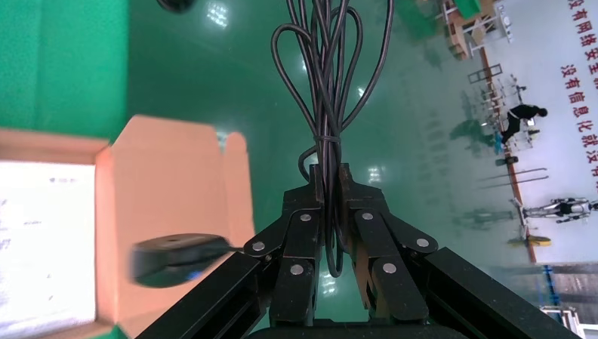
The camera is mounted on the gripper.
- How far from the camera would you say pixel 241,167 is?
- 0.569 meters
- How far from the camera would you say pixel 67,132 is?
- 0.466 meters
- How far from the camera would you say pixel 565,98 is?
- 3.282 meters
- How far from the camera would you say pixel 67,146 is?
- 0.446 meters
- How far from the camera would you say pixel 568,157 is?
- 3.274 meters
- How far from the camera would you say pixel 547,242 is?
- 3.433 meters
